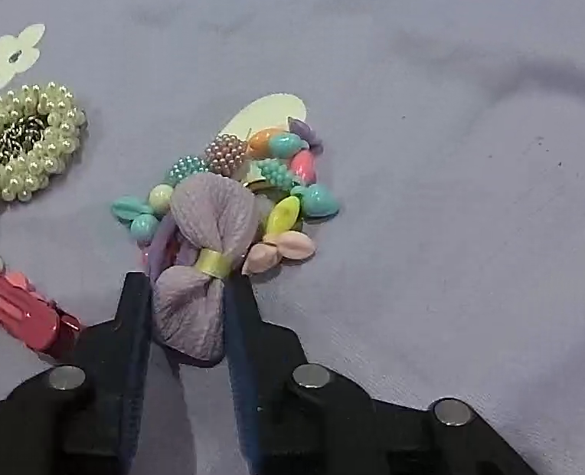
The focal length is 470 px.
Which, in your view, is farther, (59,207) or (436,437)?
(59,207)

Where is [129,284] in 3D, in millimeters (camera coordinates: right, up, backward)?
(-40, -12, -112)

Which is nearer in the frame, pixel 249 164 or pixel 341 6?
pixel 249 164

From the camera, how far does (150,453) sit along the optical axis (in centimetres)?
11.5

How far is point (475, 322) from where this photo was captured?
123mm

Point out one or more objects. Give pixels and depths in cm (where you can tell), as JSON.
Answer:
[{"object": "pearl scrunchie", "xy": [20, 144], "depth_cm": 16.2}, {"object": "lilac bow clip", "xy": [204, 253], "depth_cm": 12.7}, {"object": "pink snap clip", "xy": [11, 306], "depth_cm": 13.2}, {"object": "pastel bead bracelet", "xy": [249, 183]}]

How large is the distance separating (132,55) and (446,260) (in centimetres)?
14.9

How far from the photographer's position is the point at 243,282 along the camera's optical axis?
0.12 metres

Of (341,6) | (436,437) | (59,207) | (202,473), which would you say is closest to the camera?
(436,437)

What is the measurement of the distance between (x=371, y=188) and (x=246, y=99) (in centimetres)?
5.7

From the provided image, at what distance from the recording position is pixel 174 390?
0.12 m

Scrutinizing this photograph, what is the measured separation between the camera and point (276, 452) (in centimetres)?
7.3

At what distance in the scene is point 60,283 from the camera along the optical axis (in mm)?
143

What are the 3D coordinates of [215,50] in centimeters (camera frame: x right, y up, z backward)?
(-2.9, 7.4, -17.7)

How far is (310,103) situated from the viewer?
0.531ft

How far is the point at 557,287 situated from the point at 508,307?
0.02 meters

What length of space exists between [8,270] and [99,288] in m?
0.04

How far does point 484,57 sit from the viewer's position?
0.16m
